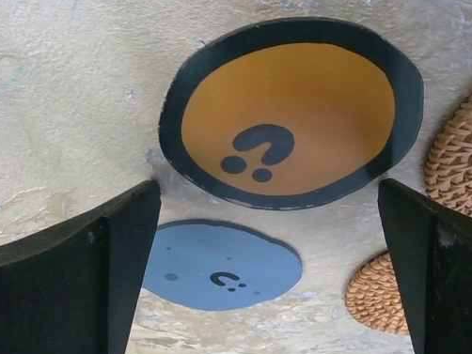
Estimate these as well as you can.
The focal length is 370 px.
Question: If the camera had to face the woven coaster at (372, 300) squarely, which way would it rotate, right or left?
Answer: right

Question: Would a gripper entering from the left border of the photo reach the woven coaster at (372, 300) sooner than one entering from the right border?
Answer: no

